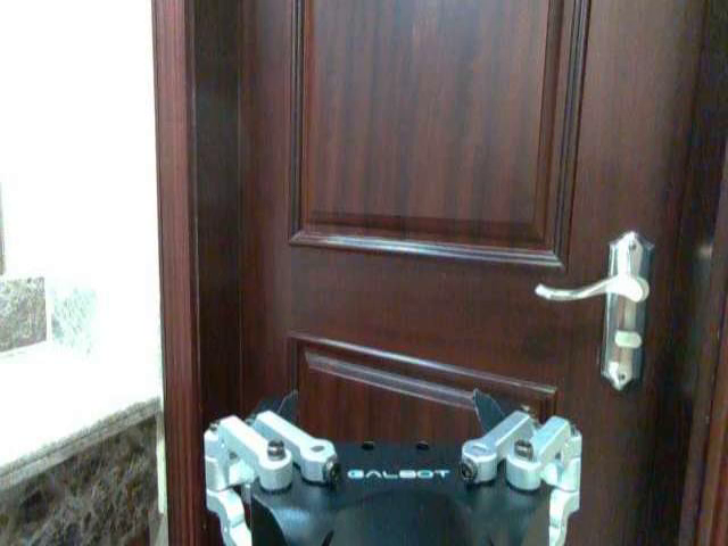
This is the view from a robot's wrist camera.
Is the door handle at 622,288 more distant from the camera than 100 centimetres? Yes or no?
no
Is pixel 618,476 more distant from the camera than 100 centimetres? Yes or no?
no
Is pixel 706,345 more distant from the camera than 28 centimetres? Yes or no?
yes
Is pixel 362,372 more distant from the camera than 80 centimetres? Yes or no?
no
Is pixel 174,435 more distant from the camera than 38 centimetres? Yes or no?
yes
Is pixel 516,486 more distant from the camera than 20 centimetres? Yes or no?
no
